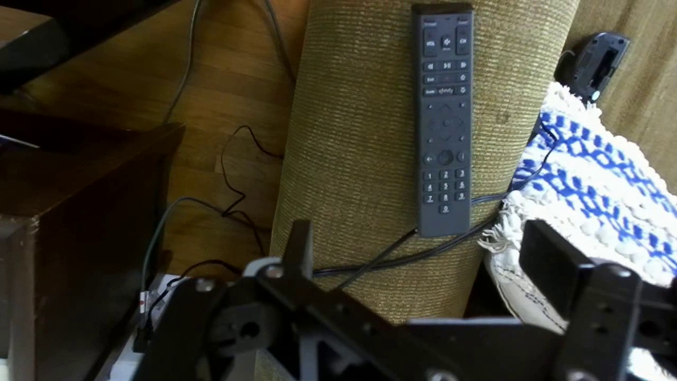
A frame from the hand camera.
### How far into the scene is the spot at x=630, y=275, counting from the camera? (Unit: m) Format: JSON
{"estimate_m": 0.113}

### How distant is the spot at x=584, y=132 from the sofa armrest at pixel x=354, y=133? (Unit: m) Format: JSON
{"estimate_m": 0.404}

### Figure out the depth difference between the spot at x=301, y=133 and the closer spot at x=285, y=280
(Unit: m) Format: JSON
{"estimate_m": 0.258}

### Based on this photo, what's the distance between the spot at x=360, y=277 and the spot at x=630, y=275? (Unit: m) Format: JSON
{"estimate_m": 0.261}

